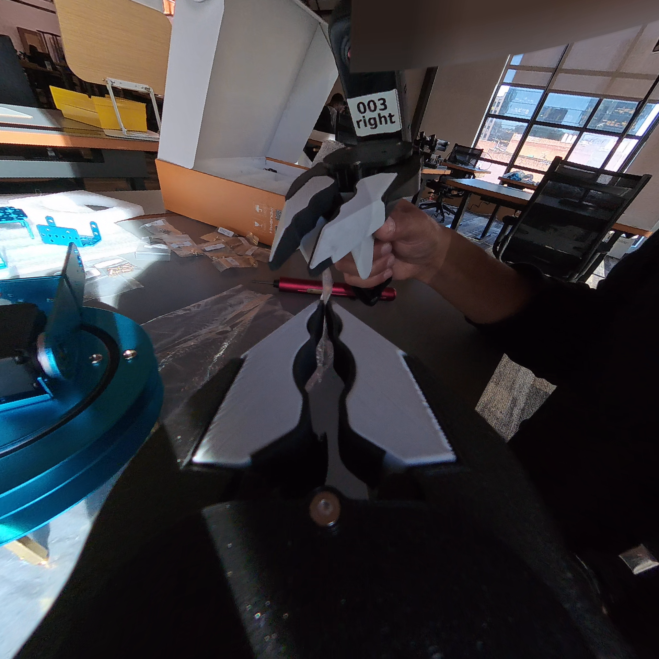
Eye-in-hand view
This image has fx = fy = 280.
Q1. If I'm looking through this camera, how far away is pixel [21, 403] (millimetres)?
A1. 113 millimetres.

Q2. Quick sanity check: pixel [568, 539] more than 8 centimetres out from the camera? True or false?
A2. True.

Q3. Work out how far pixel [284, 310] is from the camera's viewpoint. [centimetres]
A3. 33.3 centimetres.

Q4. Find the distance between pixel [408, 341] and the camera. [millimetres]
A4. 326 millimetres.

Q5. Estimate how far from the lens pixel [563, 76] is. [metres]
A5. 4.289 metres.

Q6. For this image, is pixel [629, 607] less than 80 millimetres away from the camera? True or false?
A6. False.

